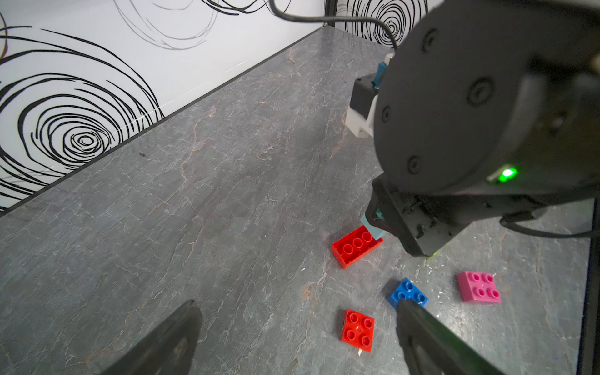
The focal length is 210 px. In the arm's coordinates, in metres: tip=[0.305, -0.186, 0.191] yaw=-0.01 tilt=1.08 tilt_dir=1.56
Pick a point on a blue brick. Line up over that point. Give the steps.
Blue brick: at (407, 292)
Where the gripper would land: (297, 331)
Error right in the picture: about 0.133 m
Error up in the picture: about 0.036 m
Picture right, in the arm's axes = (cos(yaw), sin(yaw)) = (cos(-0.01), sin(-0.01)) = (1.000, -0.010)
Picture up, in the arm's axes = (-sin(yaw), cos(yaw)) = (0.010, 1.000)
Move = error right * picture right + error up * picture up = 0.133 * (1.000, -0.010) + 0.036 * (0.010, 1.000) = (0.133, 0.035) m
New position = tip + move = (0.305, -0.186) + (0.133, 0.035) = (0.438, -0.151) m
Distance to move = sqrt(0.133^2 + 0.035^2) = 0.138 m
Lined up before moving (within 0.02 m)? 0.138 >= 0.02, so no
